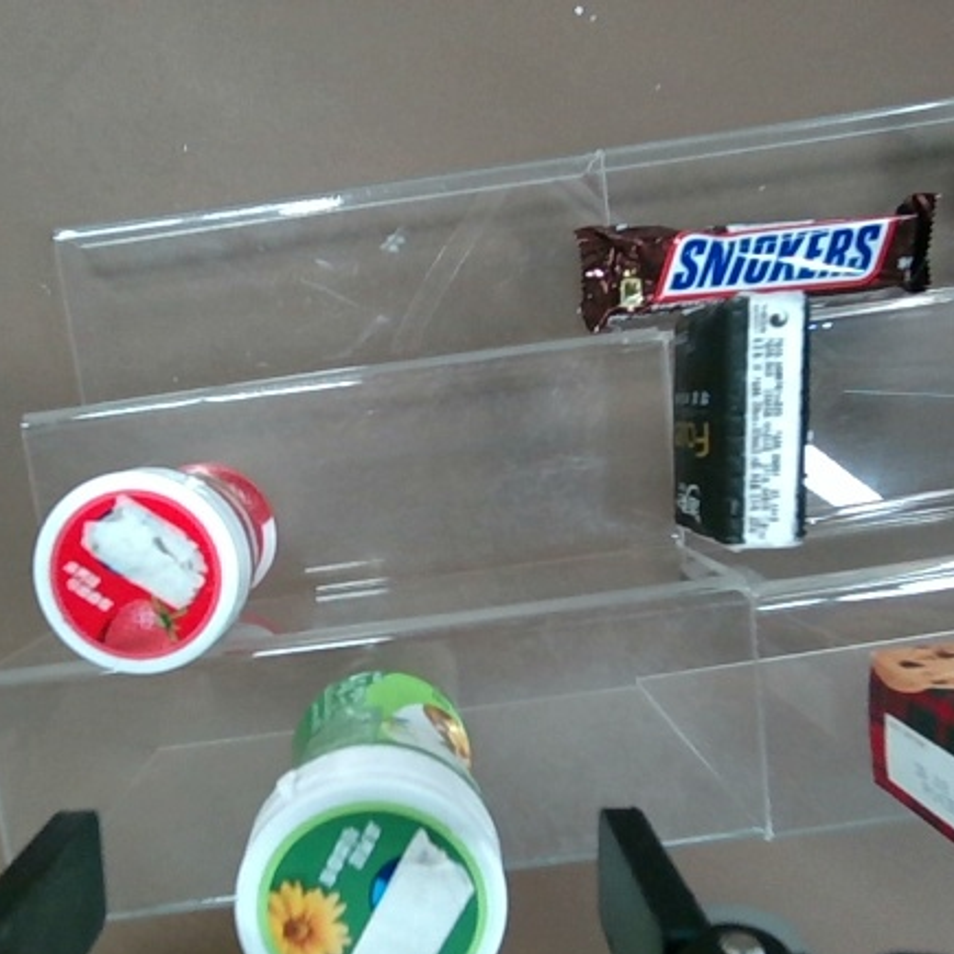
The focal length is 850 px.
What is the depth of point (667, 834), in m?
0.259
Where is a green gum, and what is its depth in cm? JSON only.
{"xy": [371, 876], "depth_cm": 16.5}
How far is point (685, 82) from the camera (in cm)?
37.3
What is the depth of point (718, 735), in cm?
25.6
